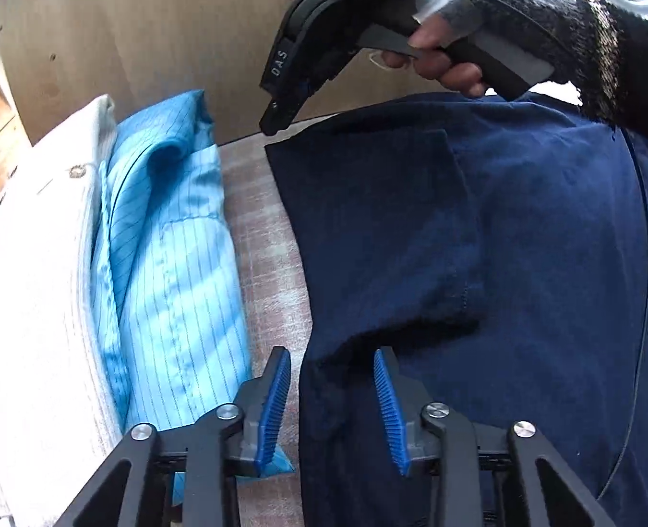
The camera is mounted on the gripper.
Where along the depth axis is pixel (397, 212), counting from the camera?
Approx. 18.6 centimetres

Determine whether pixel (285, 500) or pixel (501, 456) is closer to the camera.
Pixel (501, 456)

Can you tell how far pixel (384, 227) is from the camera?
Approx. 18.2 centimetres

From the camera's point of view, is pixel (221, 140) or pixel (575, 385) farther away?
Pixel (221, 140)

